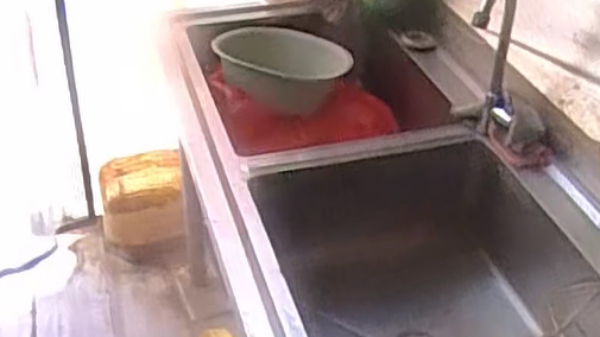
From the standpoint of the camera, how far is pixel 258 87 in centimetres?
145.7

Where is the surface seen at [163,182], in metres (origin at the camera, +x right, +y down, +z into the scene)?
(-0.378, 0.036, 2.184)

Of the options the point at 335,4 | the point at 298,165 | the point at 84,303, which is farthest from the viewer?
the point at 84,303

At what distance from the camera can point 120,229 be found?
206.3cm

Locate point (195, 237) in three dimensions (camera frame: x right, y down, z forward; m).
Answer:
(-0.269, 0.178, 2.039)

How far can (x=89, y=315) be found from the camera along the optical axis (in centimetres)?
192.0

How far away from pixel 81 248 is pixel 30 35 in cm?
59.7

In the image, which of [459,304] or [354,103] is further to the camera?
[354,103]

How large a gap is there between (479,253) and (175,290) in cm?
91.4

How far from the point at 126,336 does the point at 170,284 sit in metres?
0.19

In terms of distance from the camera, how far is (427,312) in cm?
126.8

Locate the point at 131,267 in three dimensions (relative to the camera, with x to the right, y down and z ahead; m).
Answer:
(-0.442, 0.259, 2.086)

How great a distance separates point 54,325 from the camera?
6.124ft

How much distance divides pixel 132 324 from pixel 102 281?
0.18 m

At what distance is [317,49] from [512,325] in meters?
0.66

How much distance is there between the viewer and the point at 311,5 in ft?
5.66

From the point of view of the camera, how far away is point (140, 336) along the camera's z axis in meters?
1.91

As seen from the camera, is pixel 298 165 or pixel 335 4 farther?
pixel 335 4

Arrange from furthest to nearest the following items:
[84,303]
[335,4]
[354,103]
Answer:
[84,303] → [335,4] → [354,103]

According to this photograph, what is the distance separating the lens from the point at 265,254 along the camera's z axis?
1.05m

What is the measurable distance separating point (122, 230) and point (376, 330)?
0.99 meters

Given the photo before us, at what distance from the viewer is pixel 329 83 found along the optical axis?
59.92 inches
